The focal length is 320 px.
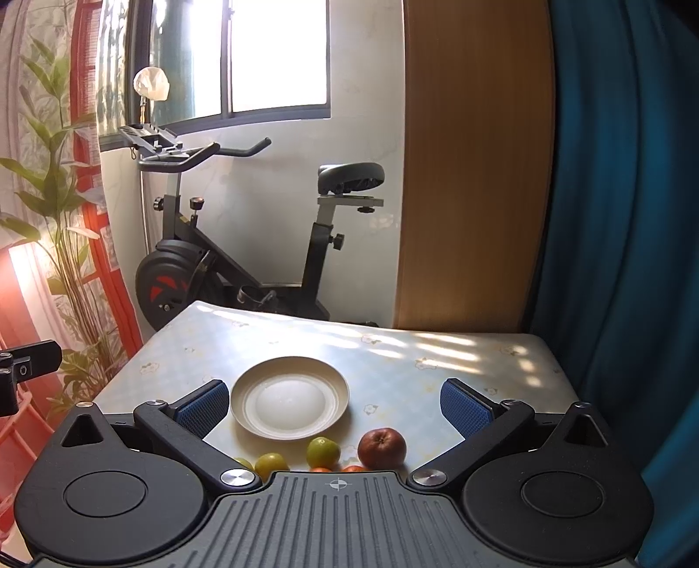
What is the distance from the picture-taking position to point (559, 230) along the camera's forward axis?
0.561 meters

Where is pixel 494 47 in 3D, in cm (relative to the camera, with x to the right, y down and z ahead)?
(30.9, -49.8, 42.2)

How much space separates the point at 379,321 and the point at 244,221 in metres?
0.754

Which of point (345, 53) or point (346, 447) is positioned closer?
point (346, 447)

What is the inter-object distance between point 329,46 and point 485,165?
0.855 metres

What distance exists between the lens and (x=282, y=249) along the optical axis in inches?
54.60

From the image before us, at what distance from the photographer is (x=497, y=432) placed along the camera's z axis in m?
0.069

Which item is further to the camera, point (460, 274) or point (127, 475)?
point (460, 274)

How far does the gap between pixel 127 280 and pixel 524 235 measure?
1.517 meters

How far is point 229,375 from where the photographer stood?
0.590 metres

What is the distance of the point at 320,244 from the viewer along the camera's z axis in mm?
1039

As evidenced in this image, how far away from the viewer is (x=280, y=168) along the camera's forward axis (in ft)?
3.997

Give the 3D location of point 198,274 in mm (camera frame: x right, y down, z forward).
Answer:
(-500, -117, 1125)

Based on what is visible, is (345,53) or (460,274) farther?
(345,53)

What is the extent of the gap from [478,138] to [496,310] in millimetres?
390

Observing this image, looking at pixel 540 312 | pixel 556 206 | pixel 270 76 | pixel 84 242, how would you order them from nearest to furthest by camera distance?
pixel 556 206 → pixel 540 312 → pixel 84 242 → pixel 270 76

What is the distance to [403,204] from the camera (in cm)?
62.5

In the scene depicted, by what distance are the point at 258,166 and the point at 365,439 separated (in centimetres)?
116.5

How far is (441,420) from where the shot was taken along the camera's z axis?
487 mm

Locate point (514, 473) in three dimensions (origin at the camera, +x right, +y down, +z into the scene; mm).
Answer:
(35, 33, 51)

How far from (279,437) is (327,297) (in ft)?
3.395

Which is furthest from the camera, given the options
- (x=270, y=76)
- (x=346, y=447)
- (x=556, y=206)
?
(x=270, y=76)

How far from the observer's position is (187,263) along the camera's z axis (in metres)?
1.142
